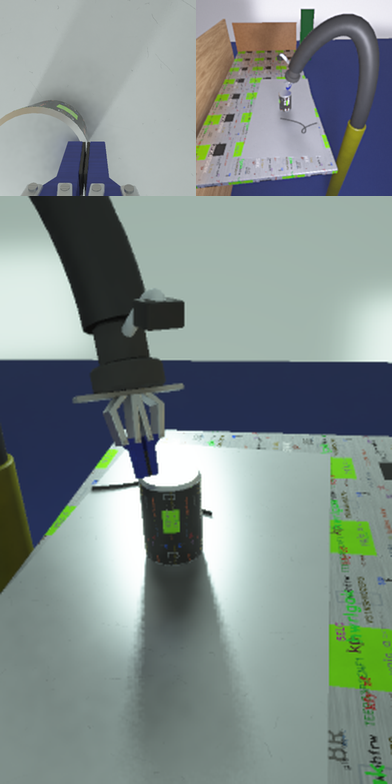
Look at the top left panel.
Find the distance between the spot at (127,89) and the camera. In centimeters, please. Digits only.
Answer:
28.5
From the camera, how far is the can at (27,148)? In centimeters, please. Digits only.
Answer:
17.1
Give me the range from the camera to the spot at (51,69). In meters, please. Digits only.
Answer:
0.278
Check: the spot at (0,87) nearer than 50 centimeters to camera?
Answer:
Yes.
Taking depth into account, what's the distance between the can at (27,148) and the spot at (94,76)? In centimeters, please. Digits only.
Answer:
13.2
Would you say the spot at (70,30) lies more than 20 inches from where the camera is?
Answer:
No.
